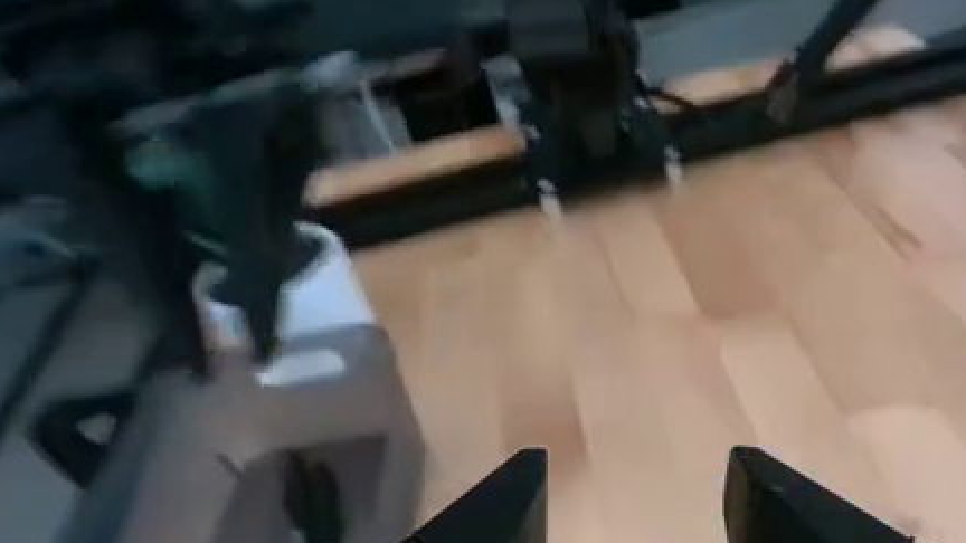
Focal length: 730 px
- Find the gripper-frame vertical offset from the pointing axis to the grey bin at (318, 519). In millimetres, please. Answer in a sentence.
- Aligning the fingers with the grey bin at (318, 519), as seen in the wrist camera, takes a vertical move of 167 mm down.
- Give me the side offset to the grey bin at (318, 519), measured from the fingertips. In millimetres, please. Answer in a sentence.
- With respect to the gripper tips, the lateral displacement of the grey bin at (318, 519) is 152 mm left.
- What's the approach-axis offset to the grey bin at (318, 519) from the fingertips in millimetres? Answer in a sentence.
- Counting only the direction the gripper points, the grey bin at (318, 519) is ahead of the jaw tips by 246 mm.
